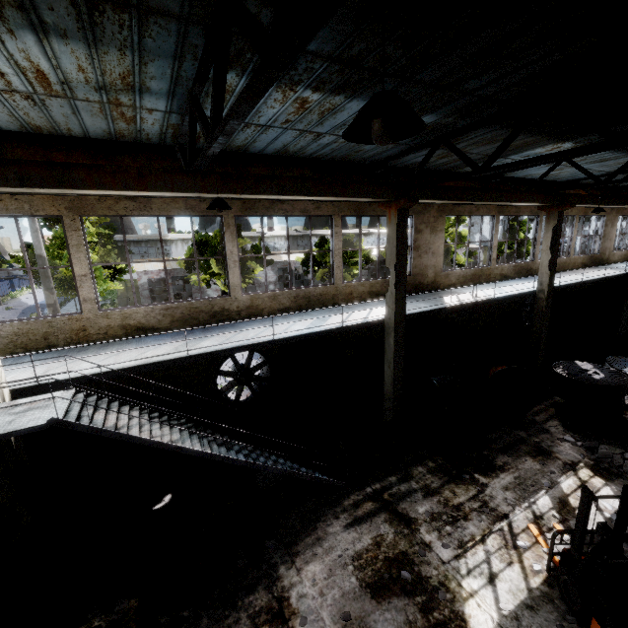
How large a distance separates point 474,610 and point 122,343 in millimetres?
10141

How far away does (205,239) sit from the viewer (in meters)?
24.3

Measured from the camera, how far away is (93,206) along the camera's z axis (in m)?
8.40

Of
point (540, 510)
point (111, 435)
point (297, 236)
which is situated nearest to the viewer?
point (111, 435)

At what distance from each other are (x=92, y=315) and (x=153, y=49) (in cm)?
689

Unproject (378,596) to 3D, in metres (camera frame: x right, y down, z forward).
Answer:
(1.23, 5.45, 6.09)

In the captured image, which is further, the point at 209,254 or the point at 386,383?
the point at 209,254

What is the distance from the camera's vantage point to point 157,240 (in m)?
47.7

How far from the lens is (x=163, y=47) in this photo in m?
4.70

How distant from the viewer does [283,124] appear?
310 inches

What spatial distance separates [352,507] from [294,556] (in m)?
1.90

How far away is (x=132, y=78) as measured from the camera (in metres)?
5.48

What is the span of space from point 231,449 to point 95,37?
7546 mm

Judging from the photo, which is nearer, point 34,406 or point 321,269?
point 34,406

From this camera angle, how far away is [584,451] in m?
9.86

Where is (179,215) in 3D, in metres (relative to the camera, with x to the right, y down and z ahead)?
(-4.03, -2.97, 9.47)

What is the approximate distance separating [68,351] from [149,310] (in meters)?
2.24

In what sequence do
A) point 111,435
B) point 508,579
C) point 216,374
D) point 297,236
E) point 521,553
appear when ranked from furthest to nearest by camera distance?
point 297,236 → point 216,374 → point 521,553 → point 508,579 → point 111,435

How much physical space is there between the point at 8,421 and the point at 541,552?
10.6m

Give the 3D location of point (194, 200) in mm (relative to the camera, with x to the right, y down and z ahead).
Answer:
(-3607, -3435, 9528)

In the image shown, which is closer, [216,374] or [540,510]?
[540,510]

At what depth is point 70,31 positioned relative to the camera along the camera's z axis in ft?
14.0

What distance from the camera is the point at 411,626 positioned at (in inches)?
221
